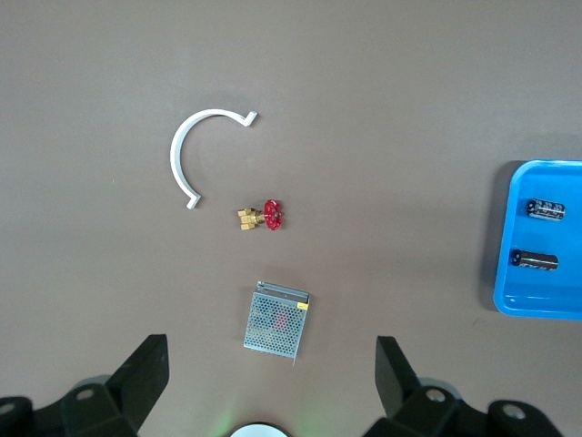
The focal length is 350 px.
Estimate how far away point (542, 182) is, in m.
0.58
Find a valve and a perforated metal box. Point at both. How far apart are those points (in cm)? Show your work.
Valve: pixel (251, 218), depth ≈ 60.6 cm
Perforated metal box: pixel (279, 307), depth ≈ 61.8 cm
Difference across the image ≈ 16.3 cm
Depth difference = 61.8 − 60.6 = 1.2 cm
Total distance = √(difference across the image² + depth difference²) = √(16.3² + 1.2²) = 16.3 cm
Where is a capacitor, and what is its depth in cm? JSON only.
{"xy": [522, 259], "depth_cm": 57.7}
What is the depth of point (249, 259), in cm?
64.6
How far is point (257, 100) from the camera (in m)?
0.59
